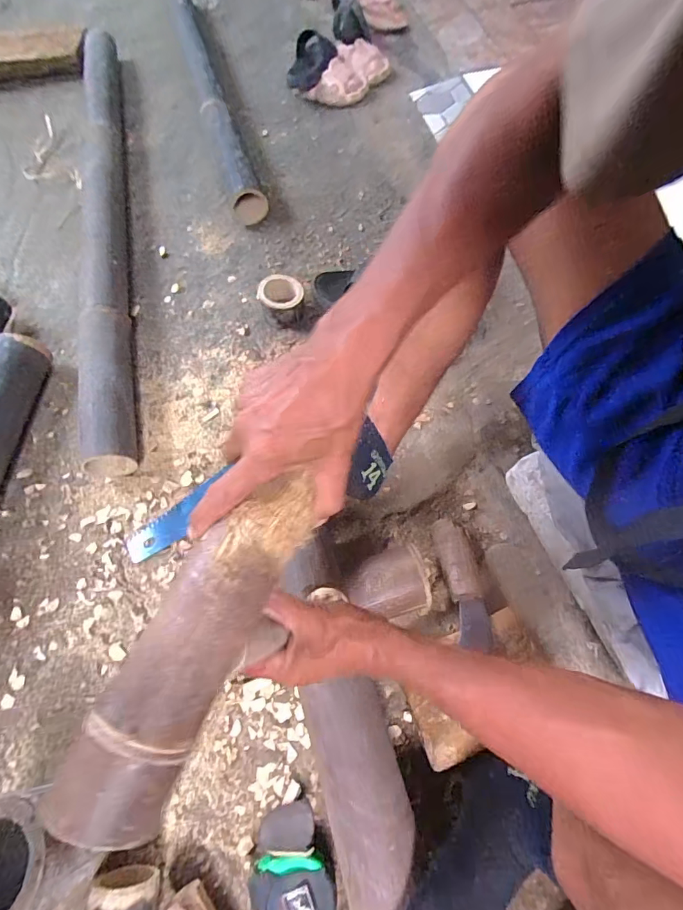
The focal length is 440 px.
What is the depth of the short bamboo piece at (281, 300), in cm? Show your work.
Edge pixels: (282, 274), (282, 326)
True size: about 9.0 cm
Size in the image = 326 - 274 = 52 px
Distance from the camera = focal length * true size / size in the image = 440 * 9.0 / 52 = 76.2 cm
